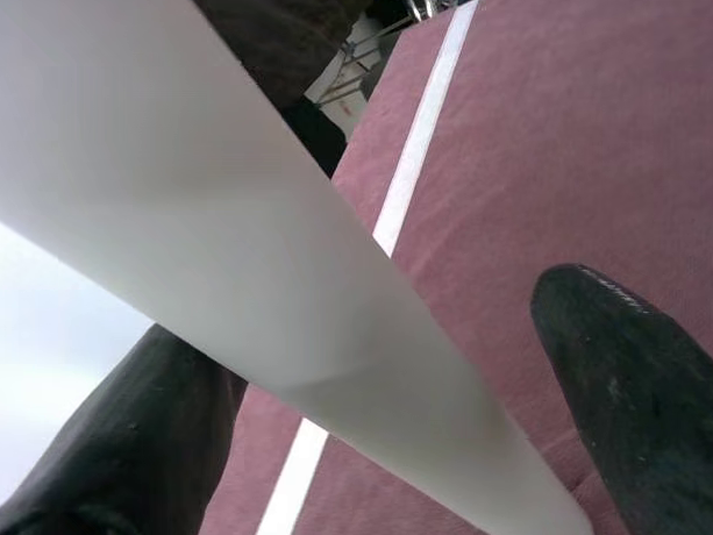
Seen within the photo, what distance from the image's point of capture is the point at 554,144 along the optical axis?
0.305 m

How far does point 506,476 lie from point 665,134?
0.237 metres

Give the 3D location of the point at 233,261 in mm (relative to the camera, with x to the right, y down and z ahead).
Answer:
(-16, -1, 61)

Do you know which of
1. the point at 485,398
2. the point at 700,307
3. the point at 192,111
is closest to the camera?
the point at 192,111

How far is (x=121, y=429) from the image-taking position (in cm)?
5.9

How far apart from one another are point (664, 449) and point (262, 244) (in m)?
0.057

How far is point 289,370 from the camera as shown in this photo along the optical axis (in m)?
0.072

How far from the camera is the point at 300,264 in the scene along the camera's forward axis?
6.3cm

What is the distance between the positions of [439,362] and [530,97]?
12.50 inches

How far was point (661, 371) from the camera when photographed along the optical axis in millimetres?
62

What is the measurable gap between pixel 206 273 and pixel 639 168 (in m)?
0.267

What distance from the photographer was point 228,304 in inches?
2.49

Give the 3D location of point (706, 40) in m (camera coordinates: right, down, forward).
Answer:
(0.212, -0.138, 0.286)

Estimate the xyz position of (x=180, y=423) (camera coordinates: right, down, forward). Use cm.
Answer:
(-2.4, 2.1, 6.4)

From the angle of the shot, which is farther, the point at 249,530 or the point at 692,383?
the point at 249,530

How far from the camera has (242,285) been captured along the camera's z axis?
0.062m

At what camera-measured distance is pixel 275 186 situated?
0.061 m

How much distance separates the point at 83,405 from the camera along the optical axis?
0.209ft

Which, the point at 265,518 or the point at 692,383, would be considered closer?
the point at 692,383

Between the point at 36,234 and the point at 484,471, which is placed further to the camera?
the point at 484,471

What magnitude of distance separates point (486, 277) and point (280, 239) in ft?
0.744

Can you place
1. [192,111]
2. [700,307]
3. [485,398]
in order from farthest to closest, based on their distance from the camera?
[700,307]
[485,398]
[192,111]
